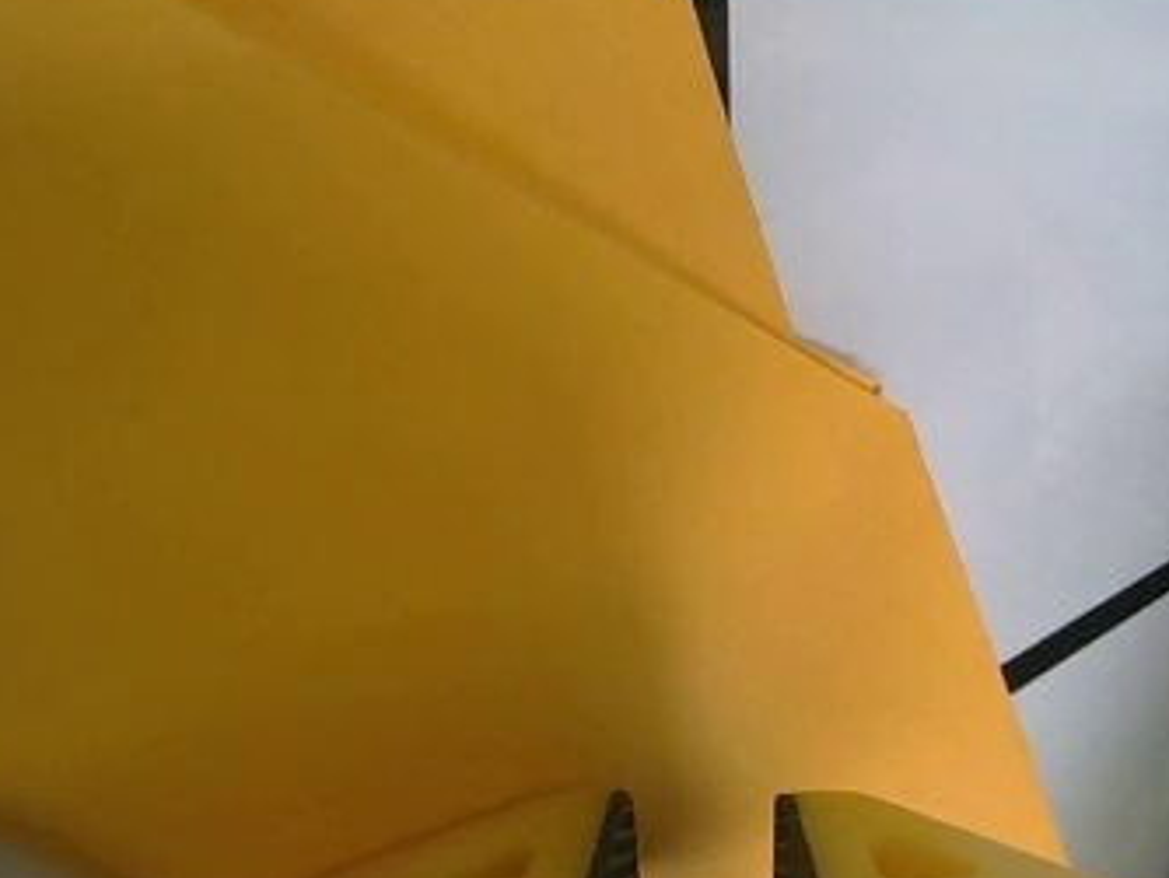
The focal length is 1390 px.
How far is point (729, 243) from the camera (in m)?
0.091
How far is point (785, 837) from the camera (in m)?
0.087
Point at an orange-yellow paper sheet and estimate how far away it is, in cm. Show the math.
Pixel: (103, 407)
Endpoints: (0, 810), (388, 109)
Apparent span = √((388 - 0)² + (810 - 109)²) = 801 px
True span ≈ 3.9 cm
Distance from the camera = focal length · true span / apparent span = 1390 · 3.9 / 801 = 6.8 cm
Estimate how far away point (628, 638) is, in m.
0.090
